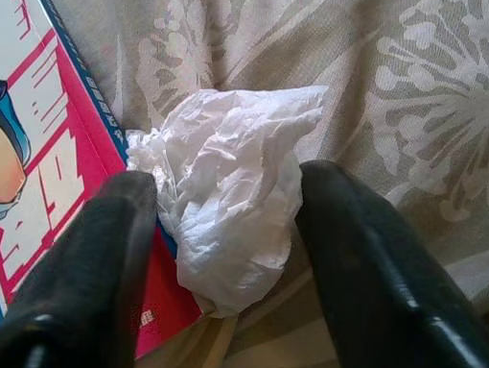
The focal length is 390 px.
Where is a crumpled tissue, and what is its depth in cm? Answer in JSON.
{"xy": [228, 184], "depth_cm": 9.4}
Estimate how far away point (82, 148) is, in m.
0.122
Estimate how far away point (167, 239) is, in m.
0.107
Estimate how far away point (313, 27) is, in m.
0.126
